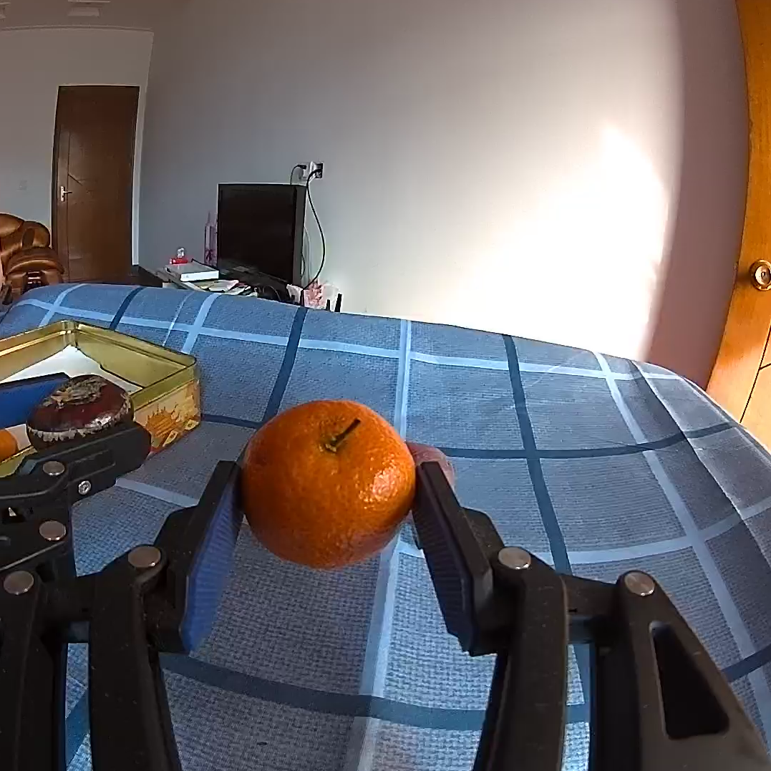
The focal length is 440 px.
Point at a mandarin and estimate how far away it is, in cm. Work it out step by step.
Position in the image: (326, 474)
Opposite edges: (240, 484), (414, 484)
Apparent span = 414 - 240 = 174 px
Actual span ≈ 4.3 cm
Distance = focal length * actual span / apparent span = 440 * 4.3 / 174 = 10.9 cm
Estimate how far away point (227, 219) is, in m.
2.246
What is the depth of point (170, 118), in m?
3.206
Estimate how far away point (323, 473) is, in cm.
10.0
